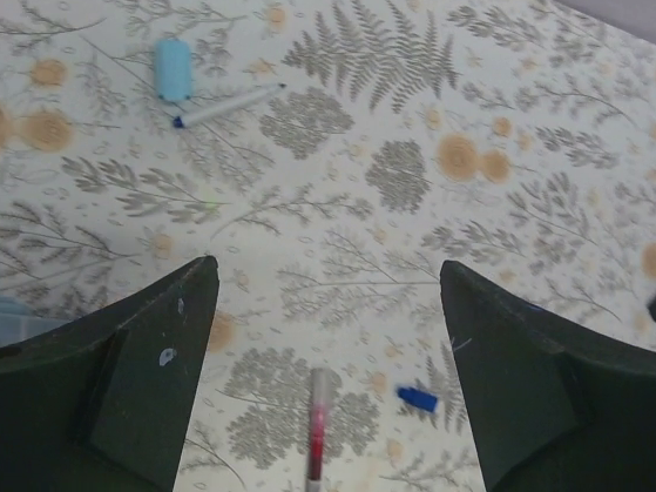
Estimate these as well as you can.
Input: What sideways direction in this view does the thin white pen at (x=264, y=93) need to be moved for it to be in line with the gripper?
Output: Right
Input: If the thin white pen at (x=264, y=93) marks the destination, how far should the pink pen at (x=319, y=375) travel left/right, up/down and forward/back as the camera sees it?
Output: Left 0.041 m, up 0.217 m, back 0.011 m
